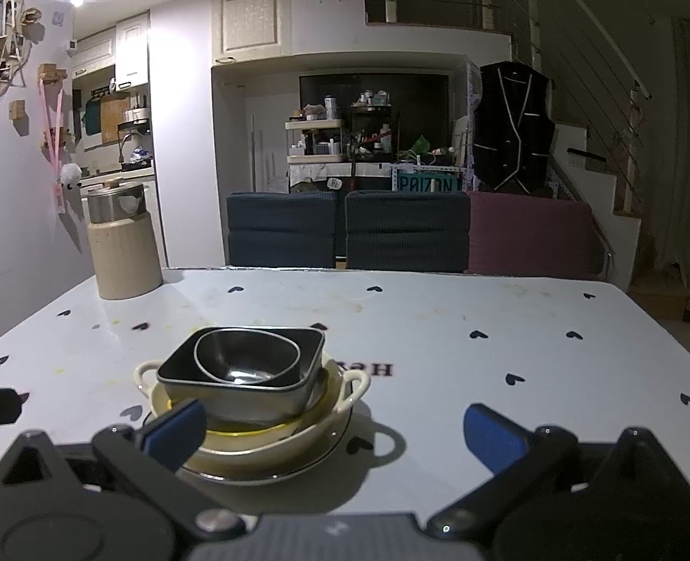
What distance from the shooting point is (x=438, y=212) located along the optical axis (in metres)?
1.087

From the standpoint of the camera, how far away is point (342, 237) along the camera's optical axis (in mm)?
1136

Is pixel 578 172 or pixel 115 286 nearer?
pixel 115 286

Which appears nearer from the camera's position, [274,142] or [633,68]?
[633,68]

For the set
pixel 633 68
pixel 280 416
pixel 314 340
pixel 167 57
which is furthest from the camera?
pixel 167 57

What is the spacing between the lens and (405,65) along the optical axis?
199.5cm

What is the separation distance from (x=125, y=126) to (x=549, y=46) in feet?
8.198

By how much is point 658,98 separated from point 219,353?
2546 mm

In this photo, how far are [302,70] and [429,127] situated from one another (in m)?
0.810

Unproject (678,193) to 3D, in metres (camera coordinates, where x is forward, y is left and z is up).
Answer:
(1.837, -2.084, 0.605)

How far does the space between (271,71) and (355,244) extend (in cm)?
159.4

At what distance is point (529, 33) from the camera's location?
5.298 ft

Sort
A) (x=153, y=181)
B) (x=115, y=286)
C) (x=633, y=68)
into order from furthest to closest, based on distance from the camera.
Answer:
1. (x=153, y=181)
2. (x=633, y=68)
3. (x=115, y=286)

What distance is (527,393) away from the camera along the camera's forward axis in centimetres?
40.5

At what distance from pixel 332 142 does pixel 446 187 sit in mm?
646

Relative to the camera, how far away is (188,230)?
2299 mm

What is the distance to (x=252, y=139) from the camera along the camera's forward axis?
2.436 metres

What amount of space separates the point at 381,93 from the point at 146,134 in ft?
5.039

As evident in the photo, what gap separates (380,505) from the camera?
0.923ft

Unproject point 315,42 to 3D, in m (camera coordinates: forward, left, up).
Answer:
(1.773, 0.147, 1.201)

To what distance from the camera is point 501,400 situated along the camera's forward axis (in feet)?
1.307

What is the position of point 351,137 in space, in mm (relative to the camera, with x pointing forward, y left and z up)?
(2103, -34, 783)
